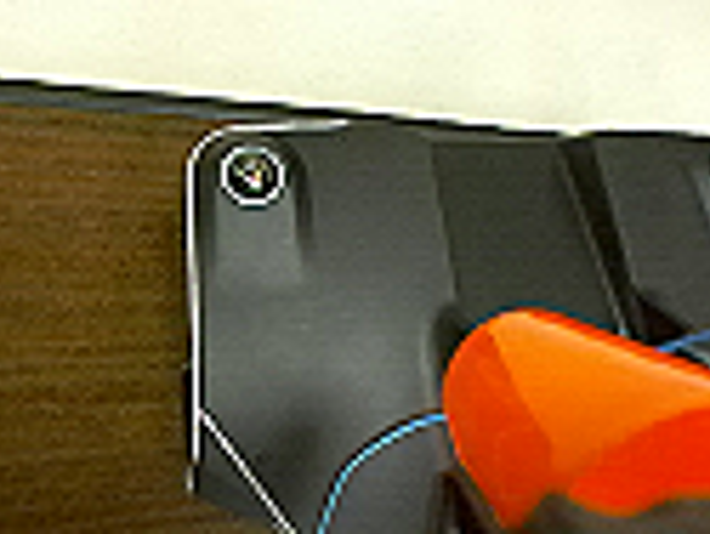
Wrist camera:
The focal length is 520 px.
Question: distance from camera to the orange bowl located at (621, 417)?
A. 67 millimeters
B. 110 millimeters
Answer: B

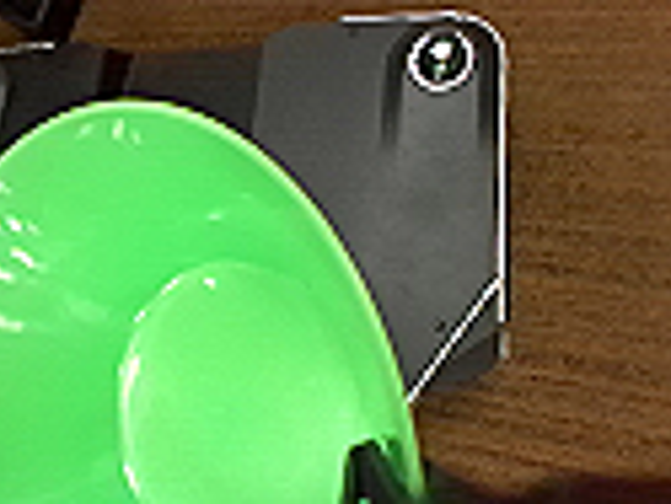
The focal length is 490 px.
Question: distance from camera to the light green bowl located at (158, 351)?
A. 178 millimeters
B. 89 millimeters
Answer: A

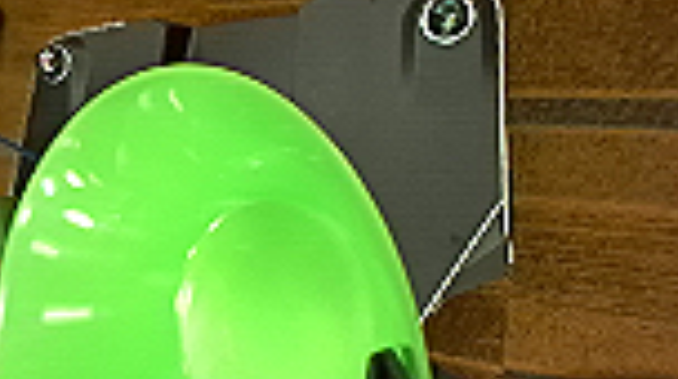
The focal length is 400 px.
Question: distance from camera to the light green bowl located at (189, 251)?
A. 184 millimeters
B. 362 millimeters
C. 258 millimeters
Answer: A

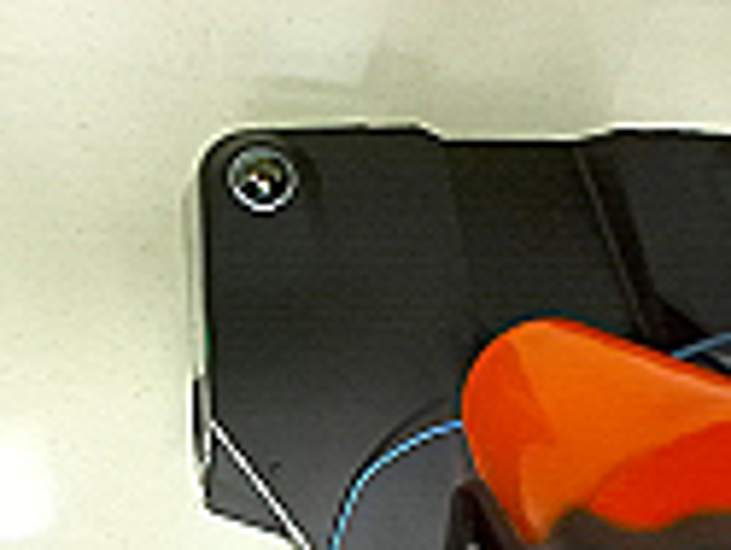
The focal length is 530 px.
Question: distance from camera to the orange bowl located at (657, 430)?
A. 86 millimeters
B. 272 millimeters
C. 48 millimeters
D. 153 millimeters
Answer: D

